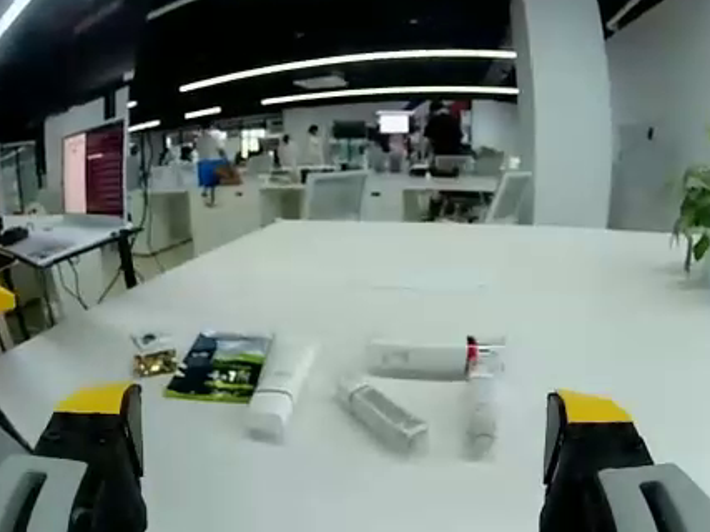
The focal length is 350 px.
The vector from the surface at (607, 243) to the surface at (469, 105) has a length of 15.4 ft.
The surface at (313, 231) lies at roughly 3.8 ft from the camera.
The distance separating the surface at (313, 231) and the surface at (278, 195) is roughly 6.3 ft.
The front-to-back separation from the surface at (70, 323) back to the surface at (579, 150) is 6.1 ft.
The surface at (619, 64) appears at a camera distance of 8.1 ft.
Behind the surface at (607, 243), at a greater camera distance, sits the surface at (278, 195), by 6.7 ft.
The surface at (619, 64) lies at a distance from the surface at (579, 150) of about 5.0 ft.
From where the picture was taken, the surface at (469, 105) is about 15.8 ft away.
